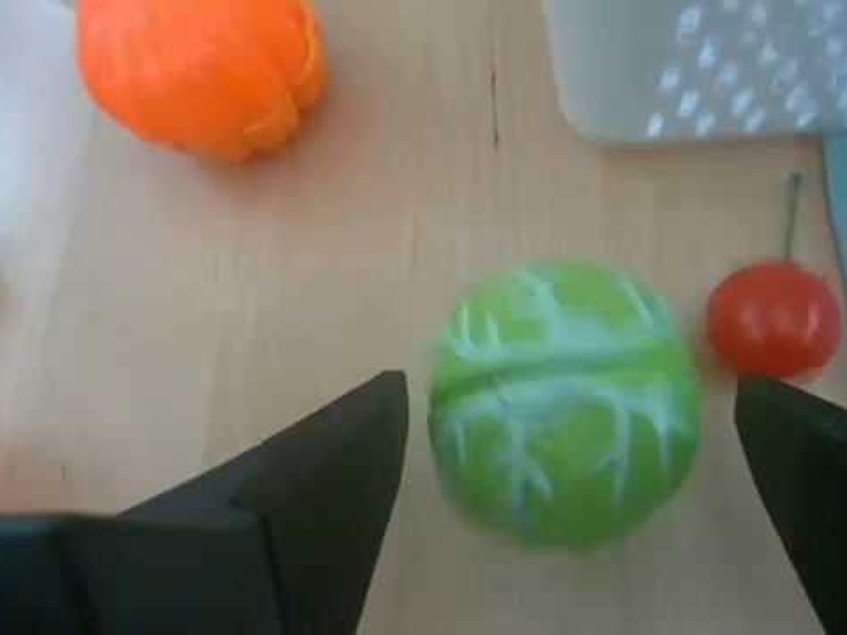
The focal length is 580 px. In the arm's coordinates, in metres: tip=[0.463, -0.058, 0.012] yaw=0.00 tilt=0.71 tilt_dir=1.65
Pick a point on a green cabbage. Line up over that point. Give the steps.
Green cabbage: pixel (563, 404)
Where the gripper would land: (566, 409)
Error right in the picture ≈ -0.001 m
Error up in the picture ≈ -0.003 m
Picture right, in the arm's axes = (cos(yaw), sin(yaw)) = (cos(0.00), sin(0.00)) = (1.000, 0.000)
Picture up, in the arm's axes = (-sin(yaw), cos(yaw)) = (0.000, 1.000)
Move = error right × picture right + error up × picture up = -0.001 × (1.000, 0.000) + (-0.003) × (0.000, 1.000) = (-0.001, -0.003) m
Target = tip + move = (0.463, -0.058) + (-0.001, -0.003) = (0.462, -0.061) m
Distance to move = √((-0.001)² + (-0.003)²) = 0.003 m
Already lined up (within 0.02 m)? 0.003 < 0.02, so yes
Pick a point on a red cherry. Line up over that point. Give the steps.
Red cherry: pixel (773, 318)
Where the gripper would land: (566, 409)
Error right in the picture ≈ 0.041 m
Error up in the picture ≈ 0.017 m
Picture right, in the arm's axes = (cos(yaw), sin(yaw)) = (cos(0.00), sin(0.00)) = (1.000, 0.000)
Picture up, in the arm's axes = (-sin(yaw), cos(yaw)) = (0.000, 1.000)
Move = error right × picture right + error up × picture up = 0.041 × (1.000, 0.000) + 0.017 × (0.000, 1.000) = (0.041, 0.017) m
Target = tip + move = (0.463, -0.058) + (0.041, 0.017) = (0.504, -0.041) m
Distance to move = √(0.041² + 0.017²) = 0.044 m
Already lined up (within 0.02 m)? 0.044 ≥ 0.02, so no
